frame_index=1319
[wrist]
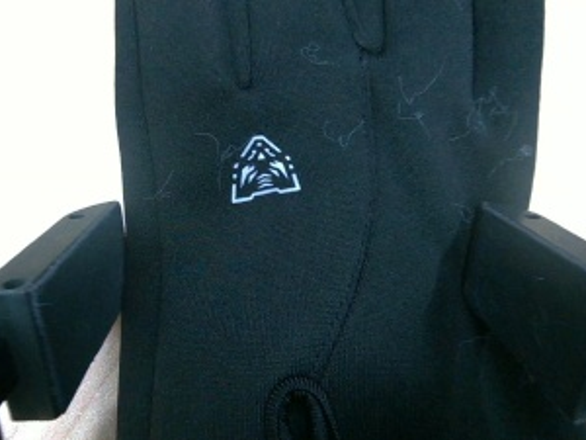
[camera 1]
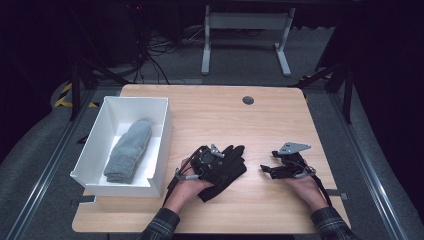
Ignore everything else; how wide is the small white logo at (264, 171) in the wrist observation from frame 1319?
The breadth of the small white logo at (264, 171) in the wrist observation from frame 1319 is about 1.4 centimetres.
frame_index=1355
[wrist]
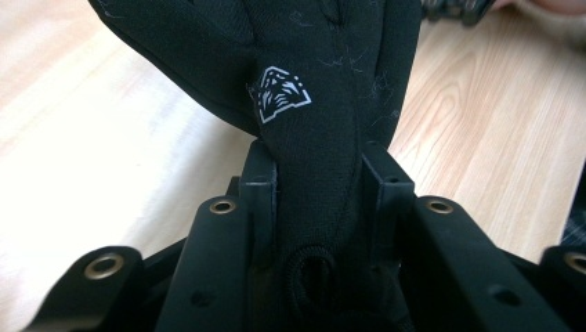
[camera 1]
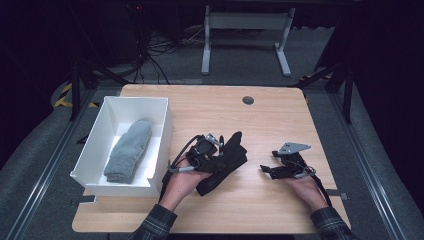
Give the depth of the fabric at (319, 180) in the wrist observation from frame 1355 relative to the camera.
From the lens, the fabric at (319, 180) in the wrist observation from frame 1355 is about 8.7 centimetres away.
